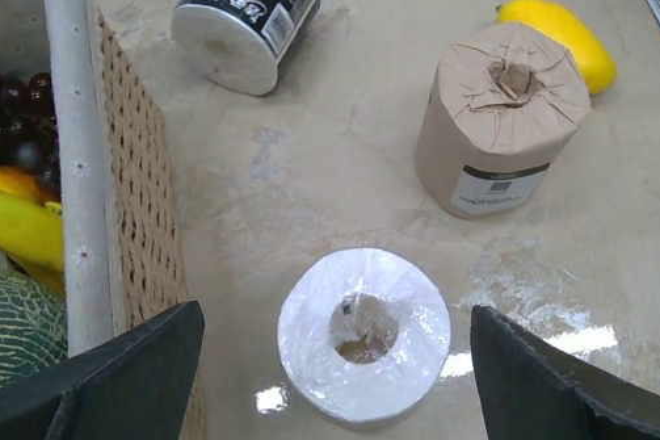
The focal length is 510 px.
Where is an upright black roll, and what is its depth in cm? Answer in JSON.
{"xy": [364, 335], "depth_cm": 29.0}
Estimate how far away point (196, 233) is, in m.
0.430
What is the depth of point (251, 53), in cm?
42.7
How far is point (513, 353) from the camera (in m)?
0.110
